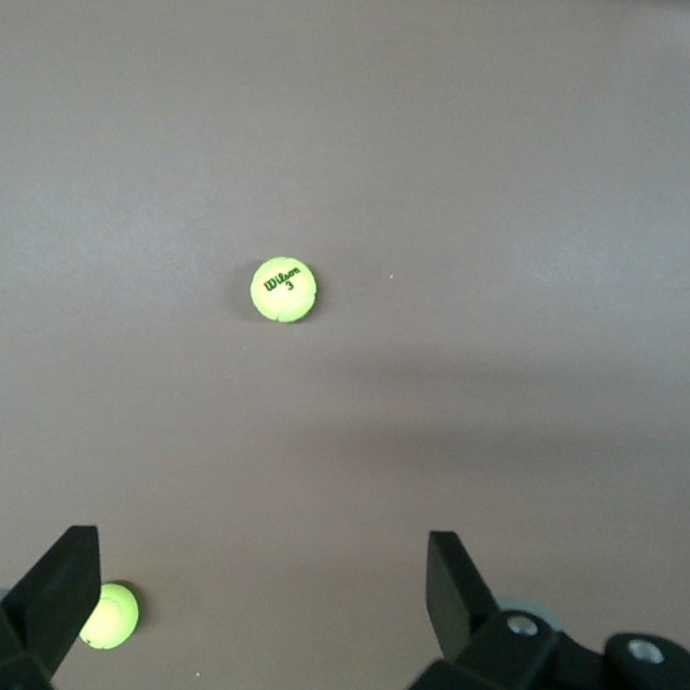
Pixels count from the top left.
[request] I'm about to grab the ball at (282, 291). How wide is it?
(A) 0.069 m
(B) 0.043 m
[reply] (A) 0.069 m
